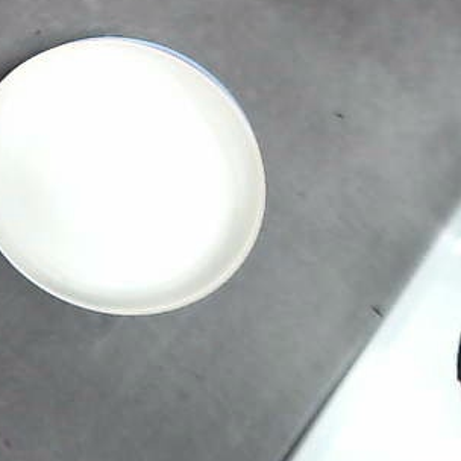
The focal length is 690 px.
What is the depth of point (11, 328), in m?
0.45
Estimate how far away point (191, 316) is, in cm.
48.9
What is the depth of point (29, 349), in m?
0.45
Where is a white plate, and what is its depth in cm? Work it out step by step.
Location: (116, 173)
Opposite edges: (117, 38), (117, 314)
Size in the image = 314 - 38 = 276 px
Real size ≈ 20.0 cm
Depth = focal length * real size / size in the image = 690 * 20.0 / 276 = 50.0 cm
